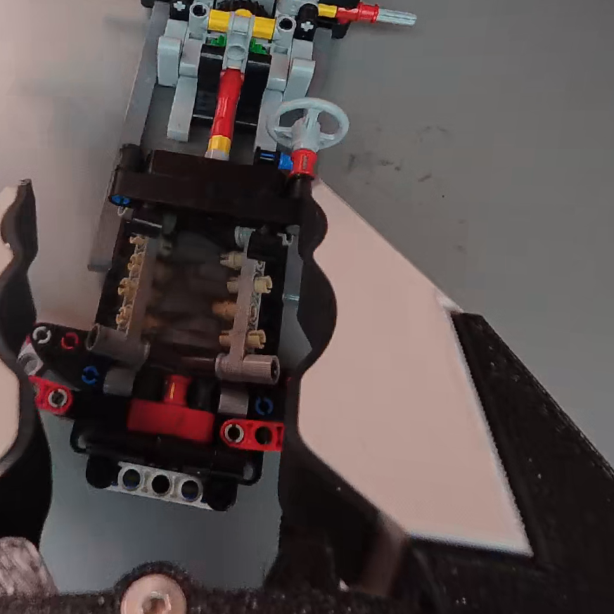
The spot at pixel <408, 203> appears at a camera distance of 0.223 metres.
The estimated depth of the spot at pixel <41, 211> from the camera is 0.185 metres.
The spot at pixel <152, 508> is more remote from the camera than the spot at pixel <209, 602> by 0.114 metres.
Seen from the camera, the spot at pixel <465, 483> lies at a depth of 0.076 metres.
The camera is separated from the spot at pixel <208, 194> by 0.147 metres.
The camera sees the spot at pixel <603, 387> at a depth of 0.219 metres.
